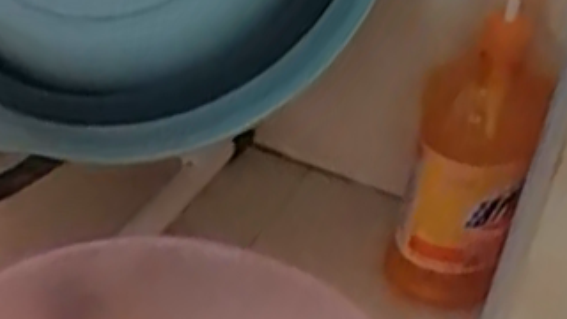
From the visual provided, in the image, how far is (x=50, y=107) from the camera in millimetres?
706

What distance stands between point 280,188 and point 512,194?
0.874 feet

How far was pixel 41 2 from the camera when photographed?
735mm

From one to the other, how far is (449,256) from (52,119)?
0.320 metres

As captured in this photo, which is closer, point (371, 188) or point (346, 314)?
point (346, 314)

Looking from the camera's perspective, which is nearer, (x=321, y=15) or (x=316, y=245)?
(x=321, y=15)

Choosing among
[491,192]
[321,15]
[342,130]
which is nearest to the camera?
[321,15]

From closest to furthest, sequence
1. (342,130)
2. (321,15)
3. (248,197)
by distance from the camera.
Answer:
(321,15), (342,130), (248,197)

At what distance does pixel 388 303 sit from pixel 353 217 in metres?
0.090

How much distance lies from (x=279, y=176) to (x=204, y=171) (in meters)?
0.103

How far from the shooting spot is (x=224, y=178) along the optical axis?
100.3 cm

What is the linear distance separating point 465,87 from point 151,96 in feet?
0.731

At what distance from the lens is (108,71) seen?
71.5cm

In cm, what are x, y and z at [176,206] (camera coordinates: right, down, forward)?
(-9.5, 4.2, 92.7)

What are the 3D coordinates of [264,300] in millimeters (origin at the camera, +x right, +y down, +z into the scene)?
(-12, 94, 698)

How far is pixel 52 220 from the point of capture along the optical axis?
96.7cm

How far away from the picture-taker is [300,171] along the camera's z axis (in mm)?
970

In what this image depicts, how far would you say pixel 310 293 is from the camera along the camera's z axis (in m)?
0.674

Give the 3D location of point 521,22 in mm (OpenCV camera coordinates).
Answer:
(171, -99, 750)

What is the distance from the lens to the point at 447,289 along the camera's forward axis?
0.828 metres

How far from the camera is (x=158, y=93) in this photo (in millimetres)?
700

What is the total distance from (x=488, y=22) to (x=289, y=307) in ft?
0.818

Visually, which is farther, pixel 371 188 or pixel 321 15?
pixel 371 188
